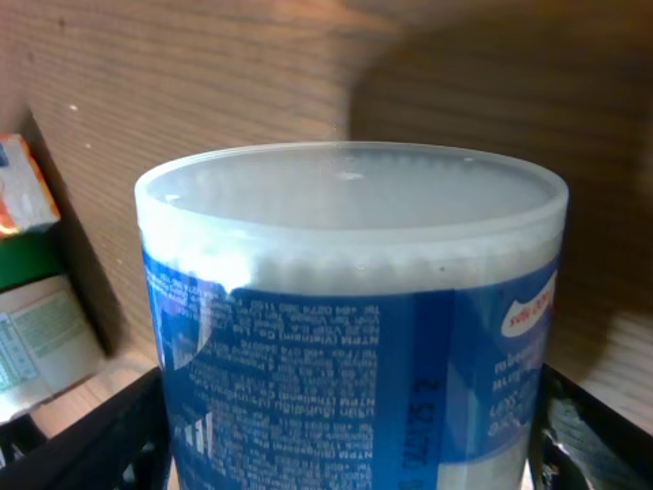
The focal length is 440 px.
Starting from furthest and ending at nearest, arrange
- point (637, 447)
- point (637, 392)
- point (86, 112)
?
point (86, 112), point (637, 392), point (637, 447)

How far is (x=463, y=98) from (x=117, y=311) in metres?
0.216

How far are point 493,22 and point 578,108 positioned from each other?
0.026 metres

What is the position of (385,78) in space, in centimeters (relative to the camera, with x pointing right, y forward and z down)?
(1.5, 11.3, -4.3)

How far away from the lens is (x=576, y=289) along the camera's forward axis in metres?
0.102

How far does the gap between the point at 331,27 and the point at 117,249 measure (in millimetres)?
162

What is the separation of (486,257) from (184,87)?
135 millimetres

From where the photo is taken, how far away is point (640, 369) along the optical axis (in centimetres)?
9.9

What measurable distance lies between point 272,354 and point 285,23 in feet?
0.331

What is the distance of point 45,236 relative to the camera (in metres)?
0.261

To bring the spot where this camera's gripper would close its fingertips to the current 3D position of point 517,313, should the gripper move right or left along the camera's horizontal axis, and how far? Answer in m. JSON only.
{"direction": "right", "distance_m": 0.026}

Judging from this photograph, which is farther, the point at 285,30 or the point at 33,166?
the point at 33,166

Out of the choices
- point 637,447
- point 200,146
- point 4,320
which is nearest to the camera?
point 637,447

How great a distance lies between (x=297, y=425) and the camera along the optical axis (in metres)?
0.065

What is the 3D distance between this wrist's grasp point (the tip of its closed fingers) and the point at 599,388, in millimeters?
65

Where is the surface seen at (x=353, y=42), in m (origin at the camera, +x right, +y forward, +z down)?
(0.007, 0.116, -0.053)

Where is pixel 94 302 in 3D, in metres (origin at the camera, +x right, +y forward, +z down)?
(-0.135, 0.260, 0.034)

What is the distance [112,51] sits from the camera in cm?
17.6

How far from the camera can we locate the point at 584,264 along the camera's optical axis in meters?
0.099

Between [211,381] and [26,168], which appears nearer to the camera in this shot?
[211,381]

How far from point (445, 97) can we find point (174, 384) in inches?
3.40

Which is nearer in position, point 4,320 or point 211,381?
point 211,381

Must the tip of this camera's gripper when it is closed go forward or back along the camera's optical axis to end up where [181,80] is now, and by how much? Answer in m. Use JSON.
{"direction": "forward", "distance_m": 0.063}

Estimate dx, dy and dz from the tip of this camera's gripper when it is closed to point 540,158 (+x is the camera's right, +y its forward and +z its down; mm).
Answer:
(45, 3, -54)

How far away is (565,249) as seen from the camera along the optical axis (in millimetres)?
101

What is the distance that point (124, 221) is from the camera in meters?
0.211

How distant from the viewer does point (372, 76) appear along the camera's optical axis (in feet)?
0.379
